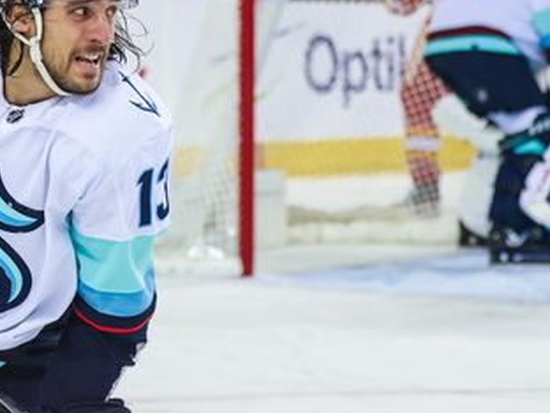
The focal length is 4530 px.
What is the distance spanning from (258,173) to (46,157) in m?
8.29

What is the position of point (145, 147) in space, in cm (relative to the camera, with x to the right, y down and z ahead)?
(-16, -7, 558)

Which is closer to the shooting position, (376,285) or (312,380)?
(312,380)

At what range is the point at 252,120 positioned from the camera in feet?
43.3

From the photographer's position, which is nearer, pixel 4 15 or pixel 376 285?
pixel 4 15

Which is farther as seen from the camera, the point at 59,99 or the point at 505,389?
the point at 505,389

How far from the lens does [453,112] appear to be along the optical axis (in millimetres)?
14283

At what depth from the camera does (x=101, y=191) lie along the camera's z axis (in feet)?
18.2

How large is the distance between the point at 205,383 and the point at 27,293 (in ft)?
12.5

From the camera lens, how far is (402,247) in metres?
14.8

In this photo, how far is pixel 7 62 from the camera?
5696 mm

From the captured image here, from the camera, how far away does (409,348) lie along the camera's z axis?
10568 millimetres

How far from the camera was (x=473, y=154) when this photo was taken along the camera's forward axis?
14745mm

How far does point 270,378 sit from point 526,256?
3950 millimetres

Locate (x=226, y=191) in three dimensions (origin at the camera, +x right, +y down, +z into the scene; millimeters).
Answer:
(-144, -44, 13423)

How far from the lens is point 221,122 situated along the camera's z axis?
13.4 metres

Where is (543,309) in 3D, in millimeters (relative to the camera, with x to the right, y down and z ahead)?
(703, 270, 11858)

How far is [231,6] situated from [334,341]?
277cm

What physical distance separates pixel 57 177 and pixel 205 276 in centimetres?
761

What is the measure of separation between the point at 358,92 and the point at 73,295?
384 inches

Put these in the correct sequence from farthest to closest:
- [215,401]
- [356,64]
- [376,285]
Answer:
1. [356,64]
2. [376,285]
3. [215,401]

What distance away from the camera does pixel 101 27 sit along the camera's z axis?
557cm

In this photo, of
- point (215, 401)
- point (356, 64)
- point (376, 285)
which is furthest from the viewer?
point (356, 64)
